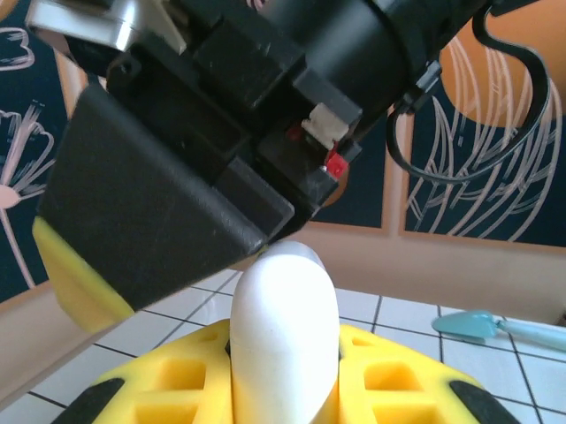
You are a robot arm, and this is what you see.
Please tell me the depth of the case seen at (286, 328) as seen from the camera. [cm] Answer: 6 centimetres
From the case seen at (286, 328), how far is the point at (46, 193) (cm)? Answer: 7 centimetres
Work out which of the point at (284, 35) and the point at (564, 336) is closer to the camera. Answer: the point at (284, 35)
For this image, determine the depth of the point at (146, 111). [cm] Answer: 9 centimetres
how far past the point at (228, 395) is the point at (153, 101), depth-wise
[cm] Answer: 3 centimetres
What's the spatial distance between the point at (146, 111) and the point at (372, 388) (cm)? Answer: 8 centimetres
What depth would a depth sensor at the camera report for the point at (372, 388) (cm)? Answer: 7 centimetres
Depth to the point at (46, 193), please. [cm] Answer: 9 centimetres
